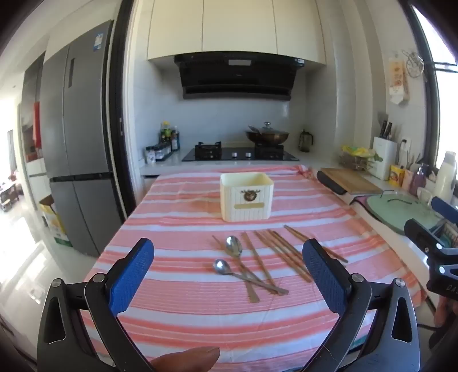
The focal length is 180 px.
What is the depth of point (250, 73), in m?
1.12
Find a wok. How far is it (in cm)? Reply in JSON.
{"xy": [266, 134], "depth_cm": 108.5}
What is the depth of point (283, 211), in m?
0.61
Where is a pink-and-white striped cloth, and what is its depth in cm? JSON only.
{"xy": [183, 306], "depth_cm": 28.0}
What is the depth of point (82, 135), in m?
0.81
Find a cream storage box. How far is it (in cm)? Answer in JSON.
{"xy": [245, 194], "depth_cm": 52.5}
